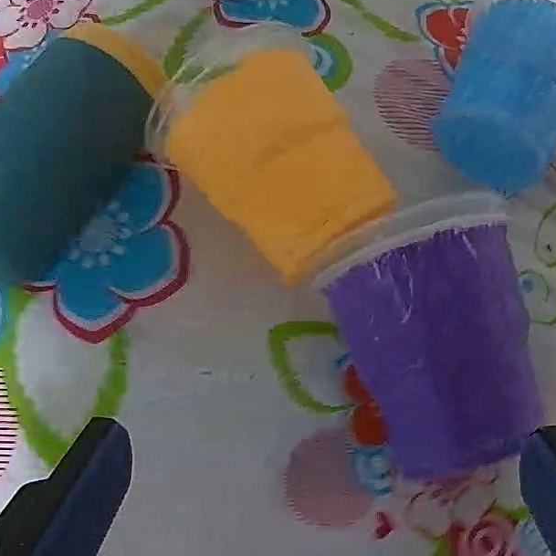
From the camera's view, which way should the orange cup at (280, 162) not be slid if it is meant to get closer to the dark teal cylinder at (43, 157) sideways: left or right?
Right.
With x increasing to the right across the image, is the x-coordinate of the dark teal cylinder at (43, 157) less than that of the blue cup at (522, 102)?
Yes.
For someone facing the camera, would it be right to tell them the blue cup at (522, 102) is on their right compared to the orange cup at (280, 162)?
No.
